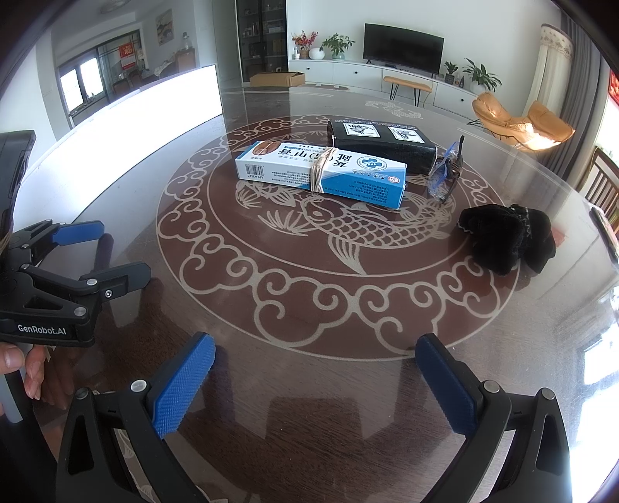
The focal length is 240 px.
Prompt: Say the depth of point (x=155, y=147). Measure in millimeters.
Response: 264 millimeters.

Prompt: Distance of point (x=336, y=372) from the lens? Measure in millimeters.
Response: Somewhere near 106 millimeters.

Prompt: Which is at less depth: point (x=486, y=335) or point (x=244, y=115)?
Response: The nearer one is point (x=486, y=335).

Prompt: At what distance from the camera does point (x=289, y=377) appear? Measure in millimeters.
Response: About 105 millimeters.

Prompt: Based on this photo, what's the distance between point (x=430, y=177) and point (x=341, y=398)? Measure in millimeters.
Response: They're about 210 millimeters apart.

